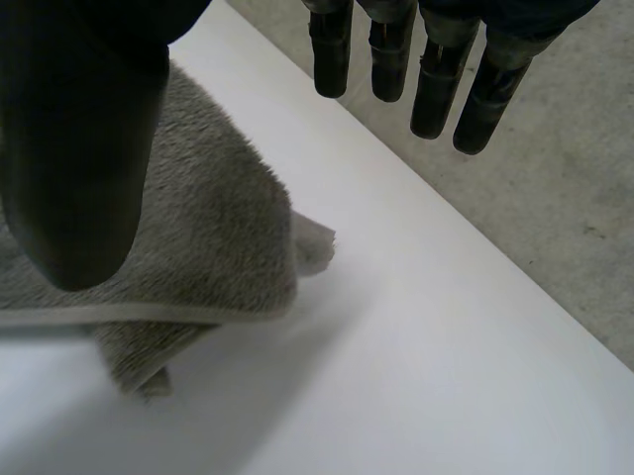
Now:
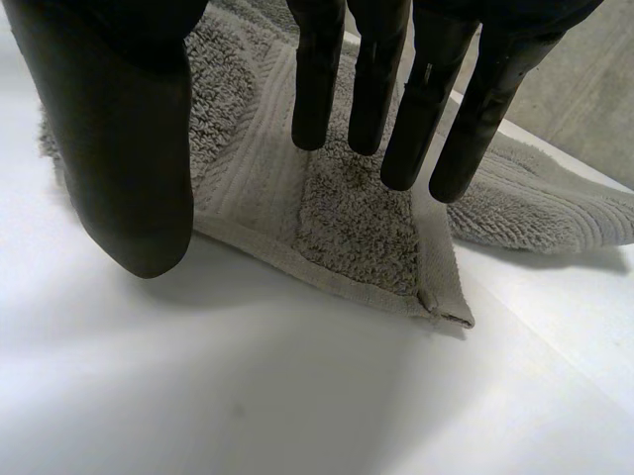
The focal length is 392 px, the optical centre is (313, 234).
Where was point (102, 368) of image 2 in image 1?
out of view
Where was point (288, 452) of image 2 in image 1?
out of view
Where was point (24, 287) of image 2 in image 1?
out of view
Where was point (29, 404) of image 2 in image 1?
out of view
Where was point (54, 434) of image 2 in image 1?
out of view
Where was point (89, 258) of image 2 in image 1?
out of view
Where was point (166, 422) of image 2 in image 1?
out of view
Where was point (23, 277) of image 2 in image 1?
out of view
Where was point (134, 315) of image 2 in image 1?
out of view
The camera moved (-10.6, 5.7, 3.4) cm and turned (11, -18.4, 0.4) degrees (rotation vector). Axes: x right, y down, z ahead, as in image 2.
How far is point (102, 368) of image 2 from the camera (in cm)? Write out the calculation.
Same point in image 1: out of view, so can't triangulate
Estimated depth: about 8.7 cm
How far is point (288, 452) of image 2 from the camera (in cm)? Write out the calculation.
Same point in image 1: out of view, so can't triangulate
Estimated depth: about 8.6 cm
